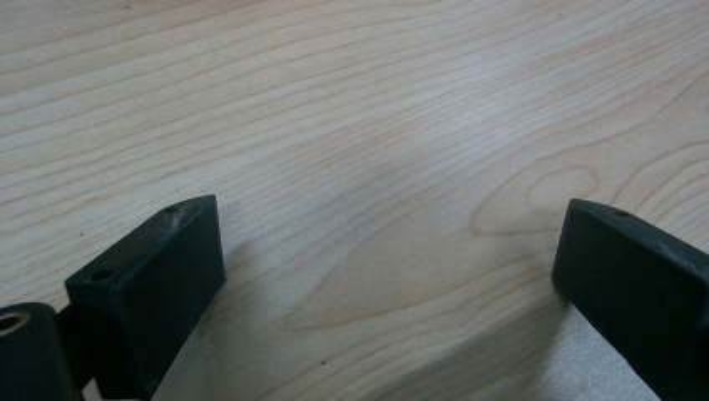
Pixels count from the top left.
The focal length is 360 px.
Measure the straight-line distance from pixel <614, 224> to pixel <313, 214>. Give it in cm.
Measured in 3D, the distance from pixel <614, 224> to pixel <313, 214> is 7.3cm.
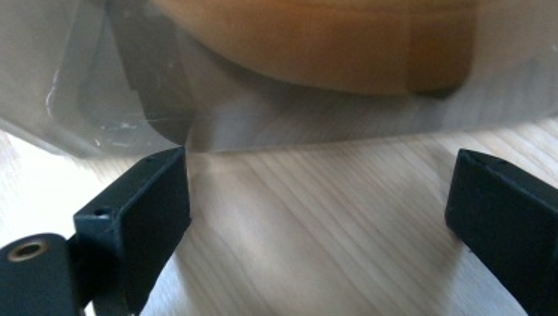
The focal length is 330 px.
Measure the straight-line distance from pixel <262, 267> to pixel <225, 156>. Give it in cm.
Measured in 3D, the distance from pixel <262, 267> to pixel <225, 156> is 3.8cm.
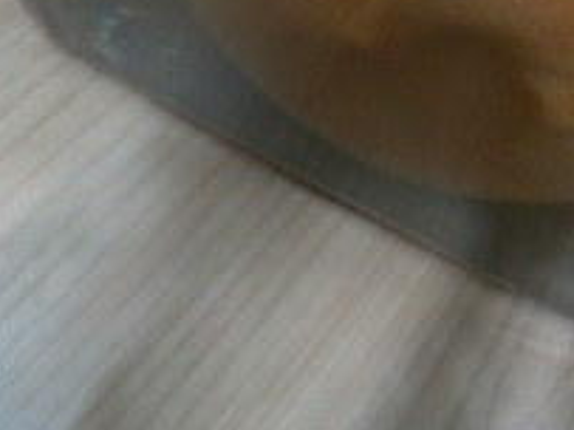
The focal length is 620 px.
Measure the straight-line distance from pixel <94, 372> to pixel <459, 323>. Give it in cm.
Measured in 3D, the distance from pixel <94, 372> to pixel <459, 323> is 7.6cm.
